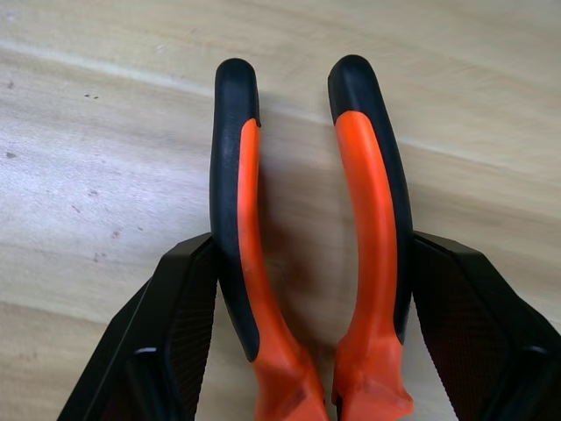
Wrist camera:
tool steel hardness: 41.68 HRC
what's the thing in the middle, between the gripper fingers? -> a pair of pliers, handles showing
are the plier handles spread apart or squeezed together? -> spread apart
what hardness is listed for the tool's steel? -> 41.68 HRC
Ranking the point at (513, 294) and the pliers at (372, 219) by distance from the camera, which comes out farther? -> The pliers at (372, 219).
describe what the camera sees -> Orange and black plier handles lie on a light wood-grain surface, with a black gripper finger on either side.
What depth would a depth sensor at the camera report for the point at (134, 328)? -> About 61 millimeters.
